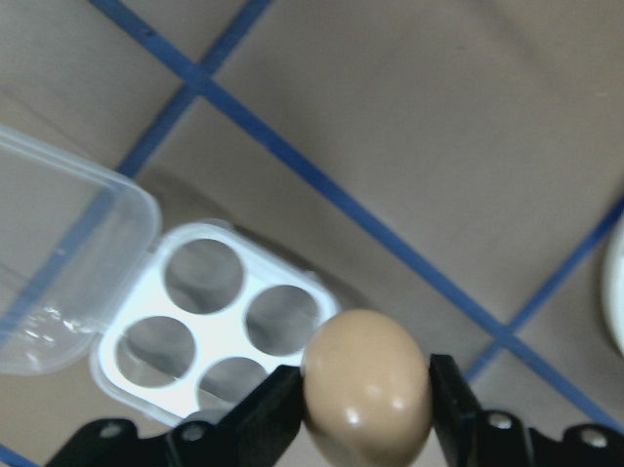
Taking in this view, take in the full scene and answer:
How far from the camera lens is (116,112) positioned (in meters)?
0.234

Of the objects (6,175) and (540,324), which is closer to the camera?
(6,175)

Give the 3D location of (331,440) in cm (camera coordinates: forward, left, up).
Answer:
(12.9, -0.6, -5.9)

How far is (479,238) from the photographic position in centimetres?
26.9

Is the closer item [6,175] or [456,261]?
[6,175]

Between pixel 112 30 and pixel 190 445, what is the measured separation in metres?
0.207

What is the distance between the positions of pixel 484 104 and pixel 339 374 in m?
0.189

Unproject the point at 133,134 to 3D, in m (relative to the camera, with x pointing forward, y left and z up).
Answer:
(0.237, 0.093, 0.052)

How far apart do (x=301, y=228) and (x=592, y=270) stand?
18.5 centimetres

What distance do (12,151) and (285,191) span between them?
140 millimetres

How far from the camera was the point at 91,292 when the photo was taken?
24.4cm

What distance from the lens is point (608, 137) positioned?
0.264 m

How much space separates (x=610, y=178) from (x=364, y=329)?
0.709ft

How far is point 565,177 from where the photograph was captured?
266mm

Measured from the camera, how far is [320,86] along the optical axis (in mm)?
242

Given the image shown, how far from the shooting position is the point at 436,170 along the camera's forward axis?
0.846 ft

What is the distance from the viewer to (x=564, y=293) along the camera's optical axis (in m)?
0.282

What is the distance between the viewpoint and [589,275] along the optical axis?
0.282 m

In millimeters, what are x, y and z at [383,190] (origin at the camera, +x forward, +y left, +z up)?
(257, -41, 24)

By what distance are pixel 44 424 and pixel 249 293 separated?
150 mm
